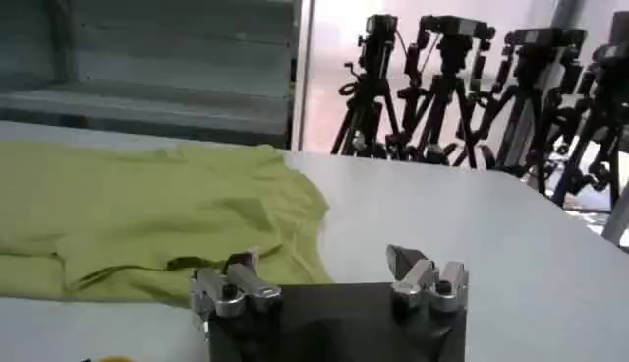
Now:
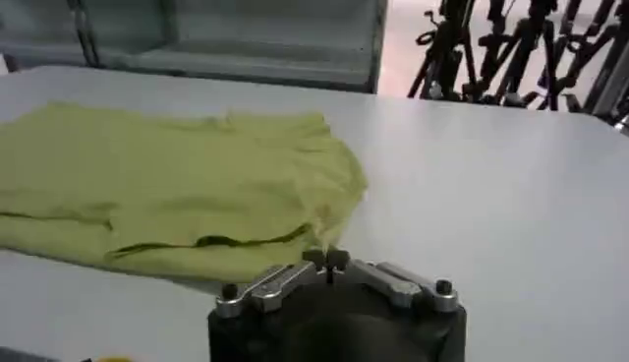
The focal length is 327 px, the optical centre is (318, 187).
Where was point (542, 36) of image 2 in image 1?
[455, 92]
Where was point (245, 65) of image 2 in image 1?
[147, 110]
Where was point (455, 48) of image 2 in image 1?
[375, 100]
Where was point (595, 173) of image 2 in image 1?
[526, 251]
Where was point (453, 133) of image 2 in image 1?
[364, 199]
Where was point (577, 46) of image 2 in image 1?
[486, 102]
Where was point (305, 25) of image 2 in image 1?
[223, 70]
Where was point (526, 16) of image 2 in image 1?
[439, 72]
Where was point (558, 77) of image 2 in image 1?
[473, 129]
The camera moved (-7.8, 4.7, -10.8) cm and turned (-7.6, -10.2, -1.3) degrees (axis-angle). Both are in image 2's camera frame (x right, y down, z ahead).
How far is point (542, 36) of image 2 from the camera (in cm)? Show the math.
In image 1: (455, 92)
Lens distortion: small
Without the rotation = (455, 92) rotated by (7.6, 10.2, 1.3) degrees = (543, 34)
Parallax in y = 34 - 36 = -2 px, too small to triangulate
Depth: about 107.1 cm
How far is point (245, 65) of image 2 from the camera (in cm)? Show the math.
In image 1: (147, 110)
Lens distortion: small
Without the rotation = (147, 110) rotated by (7.6, 10.2, 1.3) degrees = (213, 67)
Parallax in x = 213 - 245 = -32 px
Pixels from centre = 213 - 318 = -105 px
Depth = (focal length * move right - pixels from centre * move ahead) / parallax = (327 * (-7.8) - (-105) * (-10.8)) / (-32) = (-2550.6 - 1134) / (-32) = -3684.6 / (-32) = 115.1 cm
